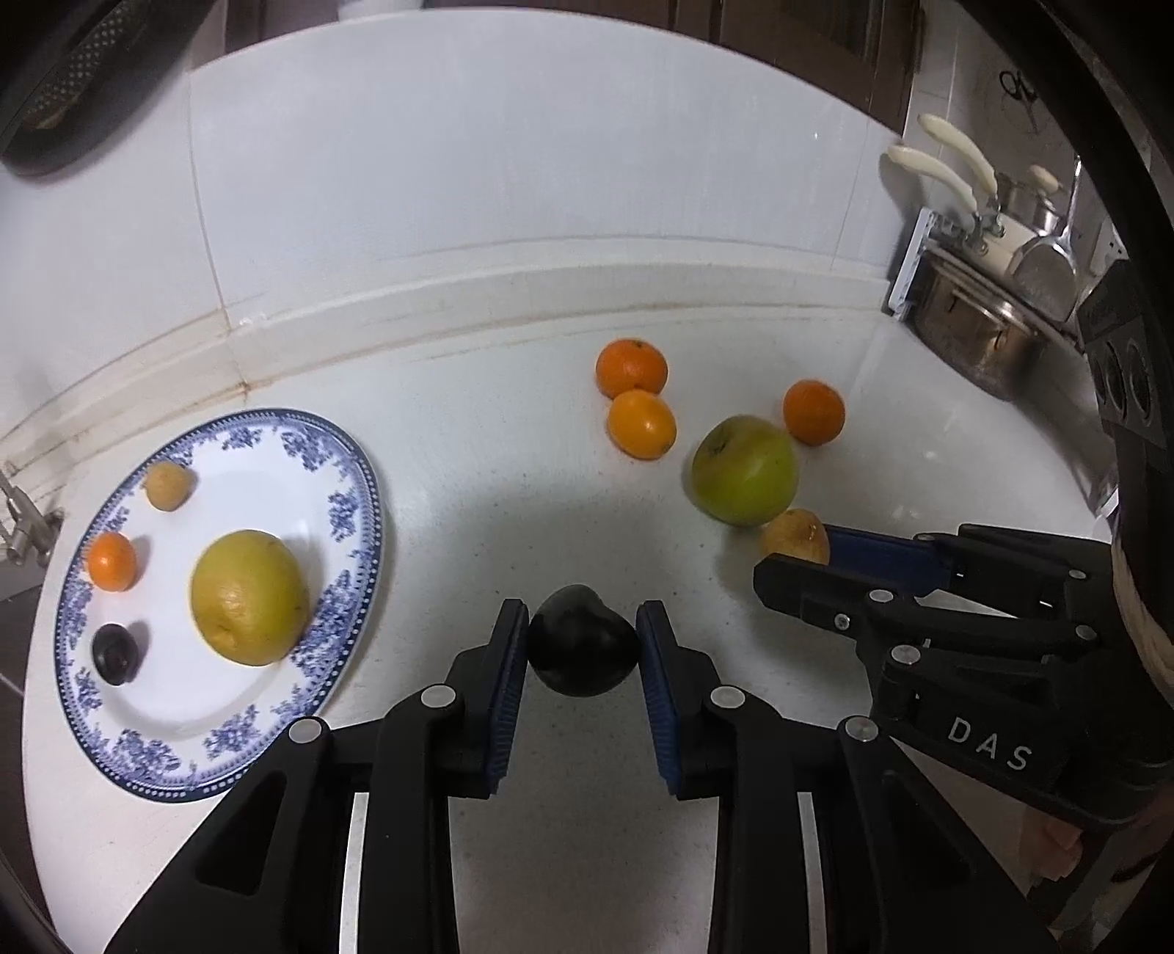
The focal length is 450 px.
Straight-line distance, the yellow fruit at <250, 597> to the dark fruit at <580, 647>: 4.3 in.
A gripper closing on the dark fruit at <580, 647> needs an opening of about 1.1 in.
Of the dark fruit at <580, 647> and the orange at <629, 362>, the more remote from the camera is the orange.
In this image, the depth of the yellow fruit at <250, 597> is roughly 4.5 in.
